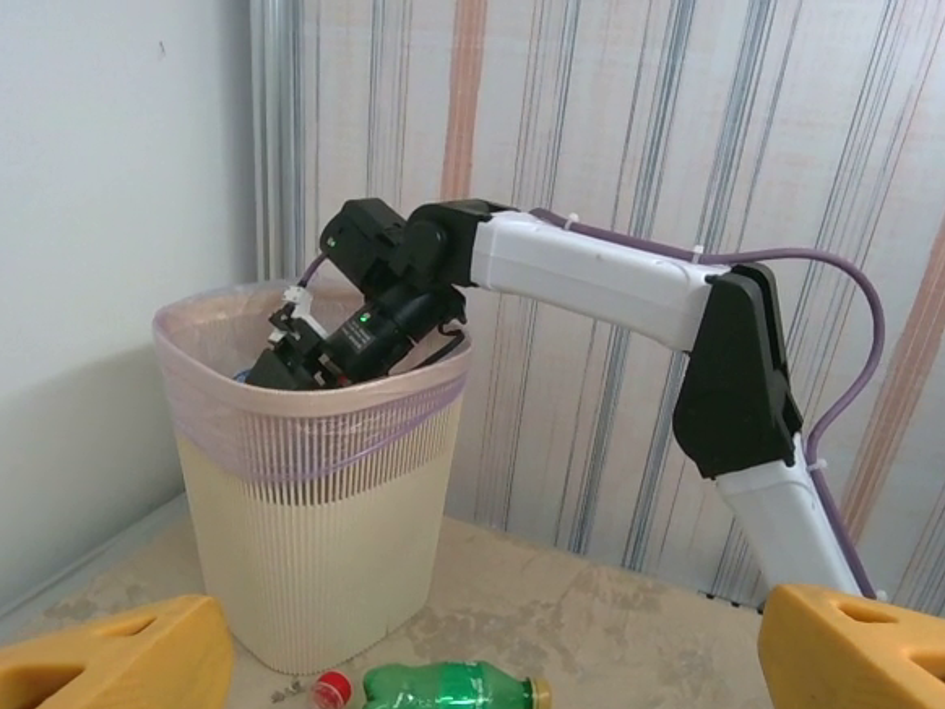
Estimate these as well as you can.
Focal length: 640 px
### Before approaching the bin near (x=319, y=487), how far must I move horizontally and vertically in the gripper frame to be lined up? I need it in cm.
13.2 centimetres to the left / 21.6 centimetres down

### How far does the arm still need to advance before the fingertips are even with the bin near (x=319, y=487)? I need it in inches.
13.3 inches

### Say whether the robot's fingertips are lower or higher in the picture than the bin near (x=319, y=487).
lower

